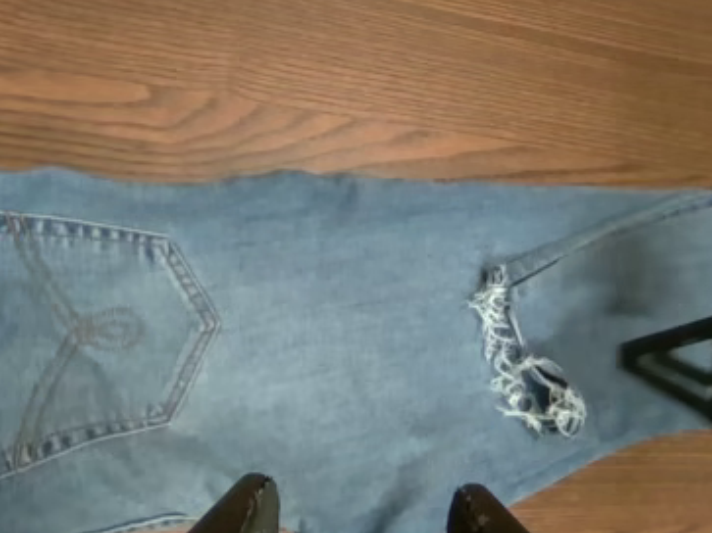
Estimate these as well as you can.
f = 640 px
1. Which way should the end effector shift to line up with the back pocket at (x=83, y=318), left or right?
From what I can see, left.
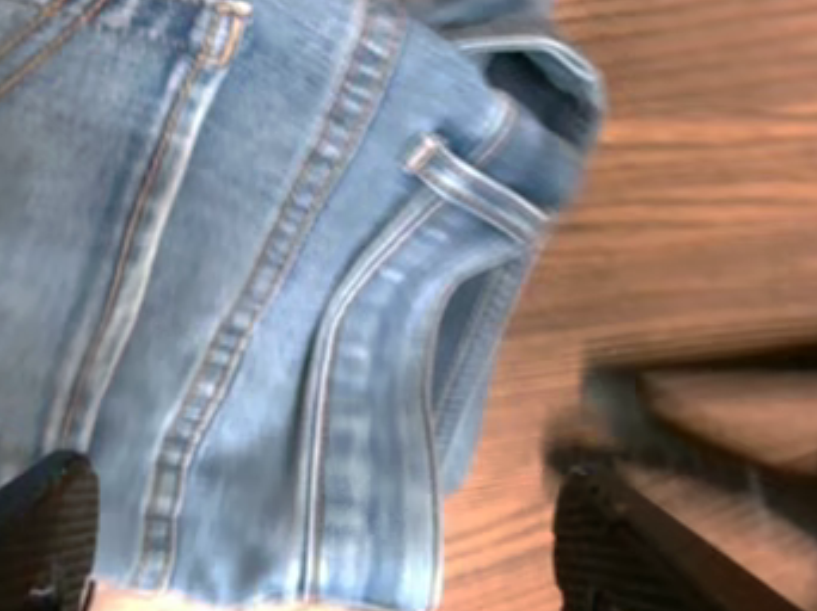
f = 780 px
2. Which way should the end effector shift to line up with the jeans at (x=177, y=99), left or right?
From what I can see, left.
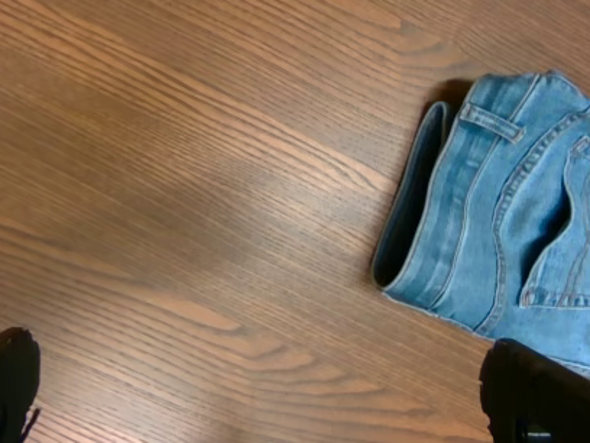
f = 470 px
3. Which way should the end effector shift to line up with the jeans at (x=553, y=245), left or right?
From what I can see, right.
